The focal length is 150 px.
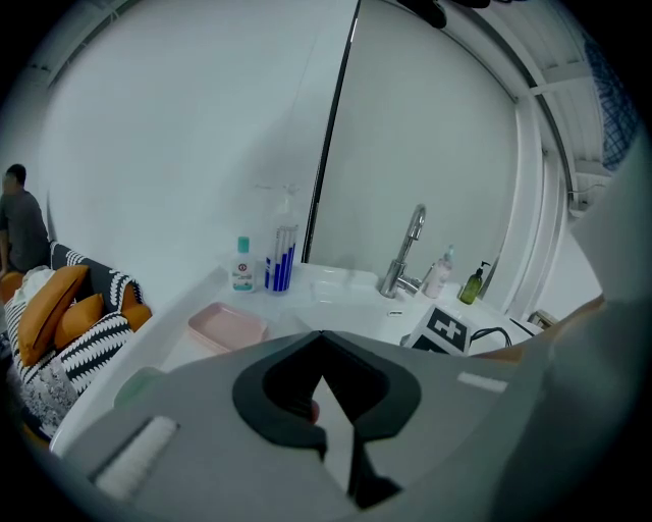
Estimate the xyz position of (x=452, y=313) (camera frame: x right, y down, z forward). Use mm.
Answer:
(430, 184, 400)

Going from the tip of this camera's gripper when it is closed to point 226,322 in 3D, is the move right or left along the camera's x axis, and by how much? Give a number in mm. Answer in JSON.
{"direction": "left", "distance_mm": 176}

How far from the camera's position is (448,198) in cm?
60.5

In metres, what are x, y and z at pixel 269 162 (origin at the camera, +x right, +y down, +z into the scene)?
(-0.133, -0.242, 0.345)

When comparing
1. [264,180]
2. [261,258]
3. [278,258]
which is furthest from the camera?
[261,258]

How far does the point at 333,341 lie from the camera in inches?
3.55

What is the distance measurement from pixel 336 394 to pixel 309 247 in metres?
0.524

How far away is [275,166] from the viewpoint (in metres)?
0.351

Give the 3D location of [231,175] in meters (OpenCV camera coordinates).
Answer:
(-0.236, -0.214, 0.342)

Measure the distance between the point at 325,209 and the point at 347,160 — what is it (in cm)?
20.3

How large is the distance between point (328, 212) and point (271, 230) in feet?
1.006

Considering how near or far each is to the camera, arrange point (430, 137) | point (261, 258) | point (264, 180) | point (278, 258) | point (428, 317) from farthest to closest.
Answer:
point (430, 137), point (261, 258), point (264, 180), point (278, 258), point (428, 317)

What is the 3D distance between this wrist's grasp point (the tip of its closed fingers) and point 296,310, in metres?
0.230

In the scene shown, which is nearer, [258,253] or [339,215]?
[258,253]

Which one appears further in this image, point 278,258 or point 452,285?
point 452,285

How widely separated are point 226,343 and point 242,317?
6.0 centimetres

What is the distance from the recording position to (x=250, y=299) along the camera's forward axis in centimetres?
31.7

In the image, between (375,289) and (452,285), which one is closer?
(375,289)

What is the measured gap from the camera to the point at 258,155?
335 millimetres

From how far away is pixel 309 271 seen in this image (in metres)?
0.423

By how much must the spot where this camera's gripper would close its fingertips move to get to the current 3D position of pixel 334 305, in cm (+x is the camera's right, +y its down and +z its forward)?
(2.2, 6.1, 24.8)

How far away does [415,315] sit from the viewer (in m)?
0.374

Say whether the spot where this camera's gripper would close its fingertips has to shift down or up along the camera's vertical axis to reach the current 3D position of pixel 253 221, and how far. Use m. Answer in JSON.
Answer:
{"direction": "up", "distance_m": 0.150}

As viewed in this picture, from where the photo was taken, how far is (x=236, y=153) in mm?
325

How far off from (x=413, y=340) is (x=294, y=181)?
402 mm

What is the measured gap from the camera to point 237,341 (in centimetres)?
20.6

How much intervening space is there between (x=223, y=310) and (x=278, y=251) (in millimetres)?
160
